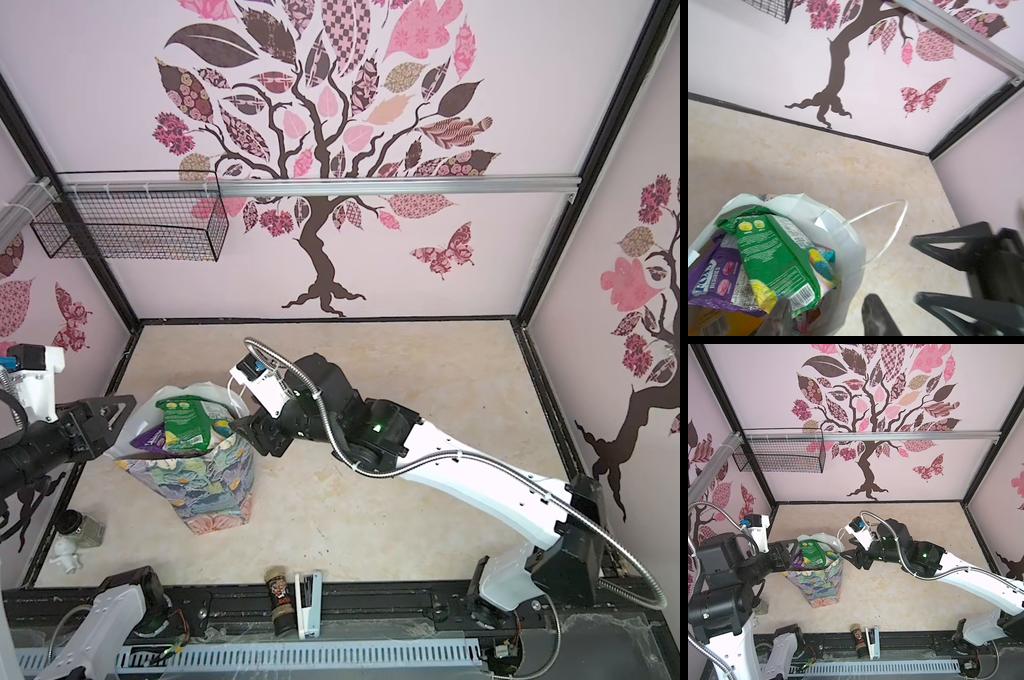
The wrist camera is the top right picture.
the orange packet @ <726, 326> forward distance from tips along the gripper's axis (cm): 12.0
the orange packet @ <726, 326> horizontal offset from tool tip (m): left: 0.130
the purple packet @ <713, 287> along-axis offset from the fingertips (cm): 11.2
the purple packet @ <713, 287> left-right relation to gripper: left
